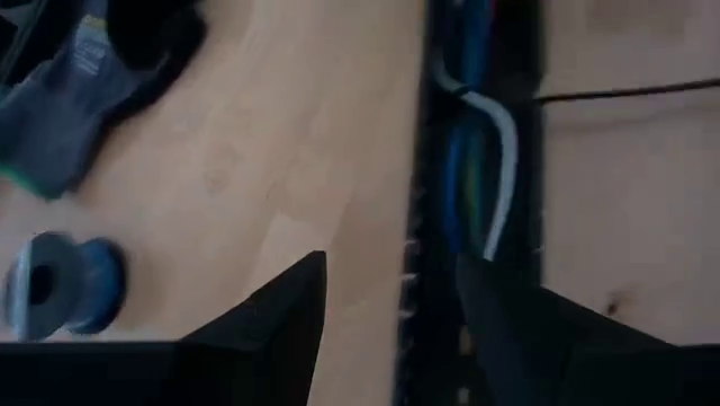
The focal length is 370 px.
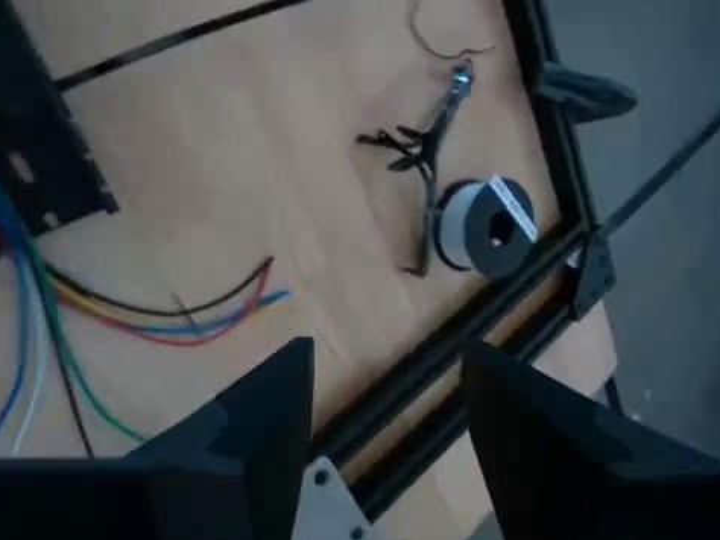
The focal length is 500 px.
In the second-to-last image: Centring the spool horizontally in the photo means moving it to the right.
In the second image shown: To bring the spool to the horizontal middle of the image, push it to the left.
